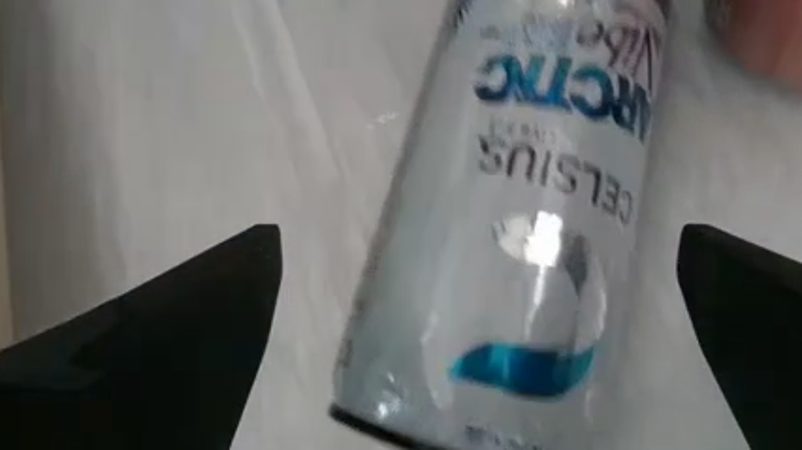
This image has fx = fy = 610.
horizontal and vertical gripper correction for the can seen at column 484, row 319 (inches) = 0.1 to the right / 0.5 down
the can seen at column 484, row 319 observed depth (inches) = 4.3
